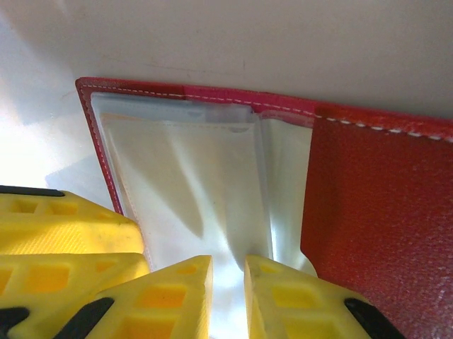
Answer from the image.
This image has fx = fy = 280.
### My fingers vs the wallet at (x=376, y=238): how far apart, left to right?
Right: 33 millimetres.

